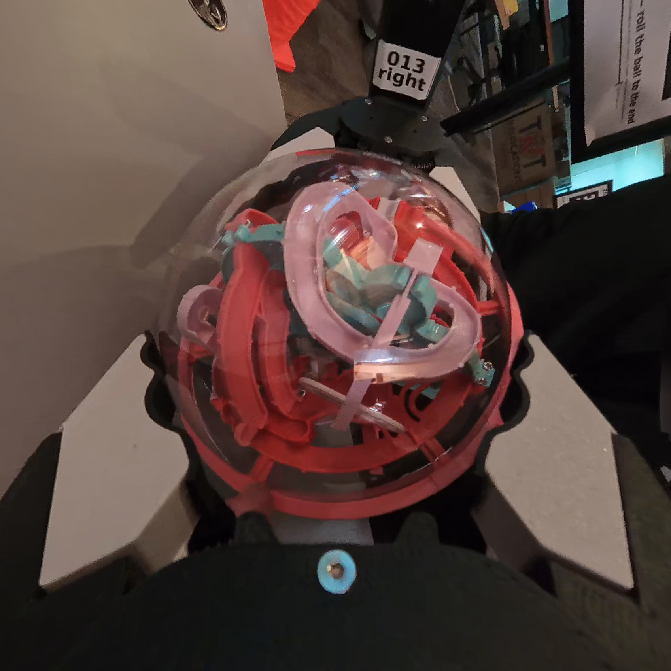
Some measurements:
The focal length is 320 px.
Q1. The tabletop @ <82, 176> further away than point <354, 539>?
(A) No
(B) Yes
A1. (A)

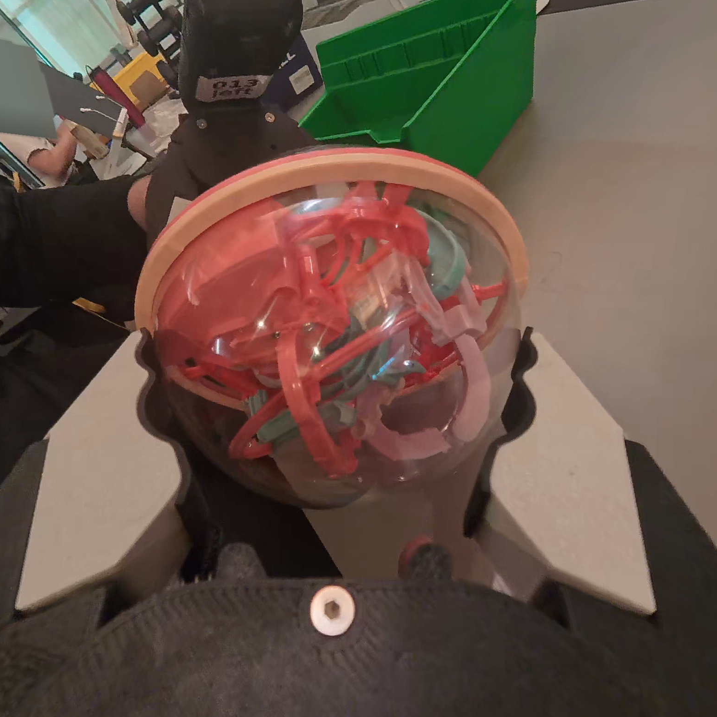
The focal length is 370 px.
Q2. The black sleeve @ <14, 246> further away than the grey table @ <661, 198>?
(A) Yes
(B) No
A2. (A)

